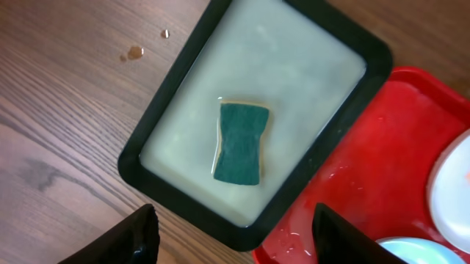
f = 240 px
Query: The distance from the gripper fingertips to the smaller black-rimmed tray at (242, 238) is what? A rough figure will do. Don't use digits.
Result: Twenty-one centimetres.
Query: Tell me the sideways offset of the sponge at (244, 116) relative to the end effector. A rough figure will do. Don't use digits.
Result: Right: one centimetre.
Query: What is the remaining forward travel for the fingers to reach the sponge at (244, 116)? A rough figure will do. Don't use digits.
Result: Sixteen centimetres.
